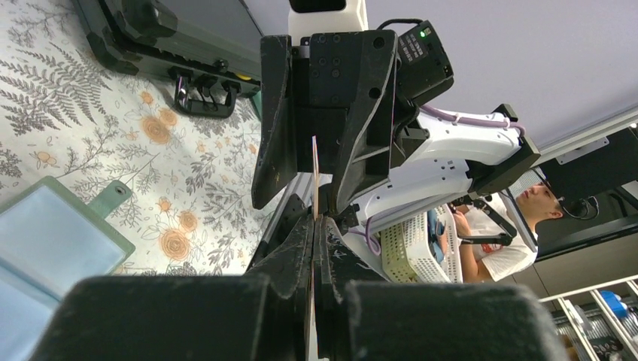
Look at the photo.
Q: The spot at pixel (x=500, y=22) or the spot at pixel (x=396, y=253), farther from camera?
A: The spot at pixel (x=396, y=253), by depth.
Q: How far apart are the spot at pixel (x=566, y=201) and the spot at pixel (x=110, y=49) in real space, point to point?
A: My estimate is 1095 mm.
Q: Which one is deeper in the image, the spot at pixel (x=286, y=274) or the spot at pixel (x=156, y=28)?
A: The spot at pixel (x=156, y=28).
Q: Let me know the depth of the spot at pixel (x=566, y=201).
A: About 897 mm.
